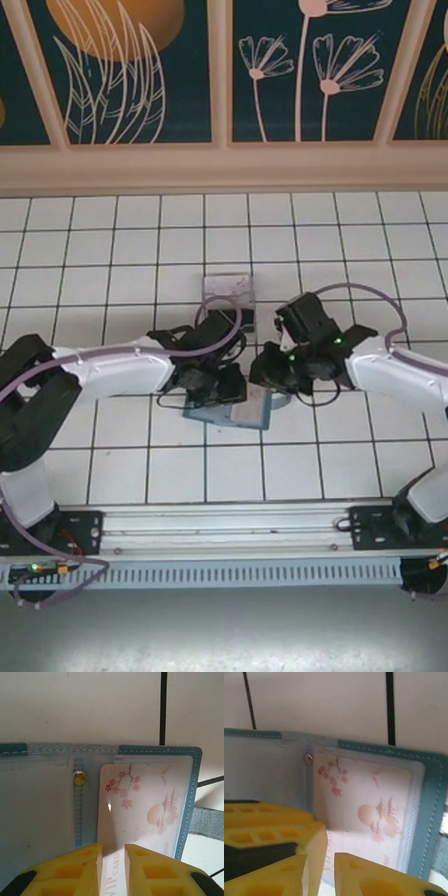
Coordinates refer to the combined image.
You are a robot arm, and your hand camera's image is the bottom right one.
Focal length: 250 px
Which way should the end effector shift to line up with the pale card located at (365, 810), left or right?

right

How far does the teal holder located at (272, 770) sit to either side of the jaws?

left: 1.3 inches

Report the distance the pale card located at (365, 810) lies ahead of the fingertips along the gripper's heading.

1.9 inches

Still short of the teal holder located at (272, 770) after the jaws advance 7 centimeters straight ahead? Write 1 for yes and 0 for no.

1

